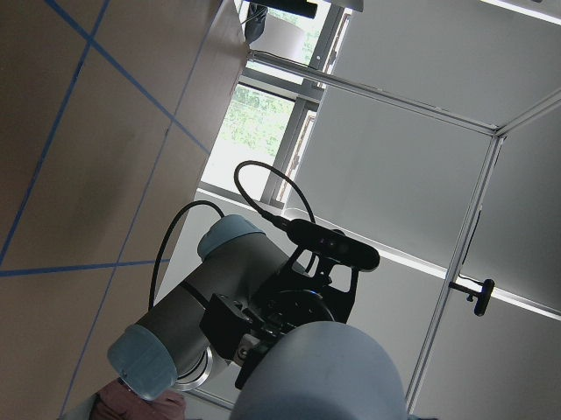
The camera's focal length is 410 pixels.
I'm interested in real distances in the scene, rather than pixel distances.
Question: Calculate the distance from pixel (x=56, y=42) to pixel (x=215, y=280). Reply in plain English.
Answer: Looks like 41.7 cm.

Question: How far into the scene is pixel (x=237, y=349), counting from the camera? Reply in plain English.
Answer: 27.1 cm, roughly.

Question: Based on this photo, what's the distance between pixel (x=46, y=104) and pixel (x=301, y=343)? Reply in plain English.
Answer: About 60.0 cm apart.

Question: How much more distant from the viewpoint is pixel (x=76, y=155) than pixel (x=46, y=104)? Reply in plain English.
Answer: Close to 11.2 cm.

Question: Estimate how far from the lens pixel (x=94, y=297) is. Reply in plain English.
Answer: About 97.6 cm.

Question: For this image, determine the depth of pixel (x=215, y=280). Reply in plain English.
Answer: Roughly 49.9 cm from the viewpoint.

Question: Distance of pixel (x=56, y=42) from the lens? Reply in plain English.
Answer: That's 58.4 cm.

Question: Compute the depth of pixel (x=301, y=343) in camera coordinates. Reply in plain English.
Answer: Approximately 18.1 cm.

